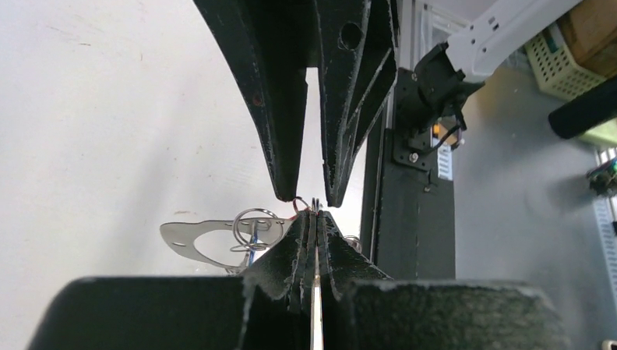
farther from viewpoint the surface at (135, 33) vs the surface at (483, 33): The surface at (135, 33)
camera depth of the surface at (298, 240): 10.5 centimeters
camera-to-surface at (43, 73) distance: 42.3 centimeters
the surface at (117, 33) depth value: 47.4 centimeters
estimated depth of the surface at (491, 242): 53.2 centimeters
